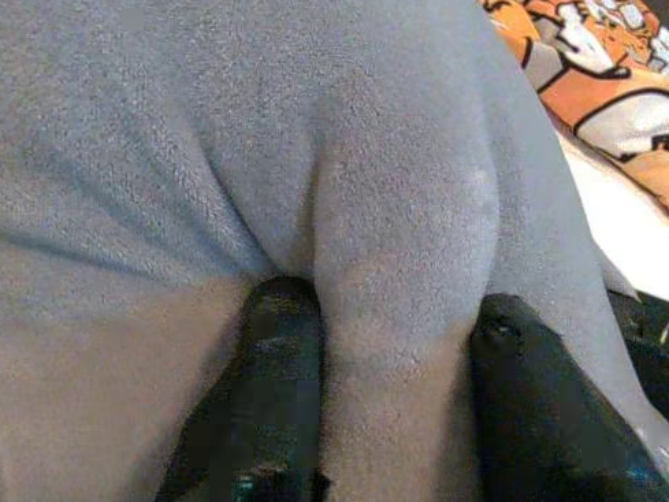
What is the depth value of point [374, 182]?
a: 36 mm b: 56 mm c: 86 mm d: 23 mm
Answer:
c
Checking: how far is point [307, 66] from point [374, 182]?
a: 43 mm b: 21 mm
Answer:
b
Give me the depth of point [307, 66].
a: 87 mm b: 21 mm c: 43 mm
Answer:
a
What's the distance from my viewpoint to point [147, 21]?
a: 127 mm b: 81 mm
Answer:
b
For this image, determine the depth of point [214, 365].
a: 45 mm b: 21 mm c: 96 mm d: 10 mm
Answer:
c
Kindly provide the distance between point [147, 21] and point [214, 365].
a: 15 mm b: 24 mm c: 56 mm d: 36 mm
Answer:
c
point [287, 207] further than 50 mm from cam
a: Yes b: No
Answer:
a
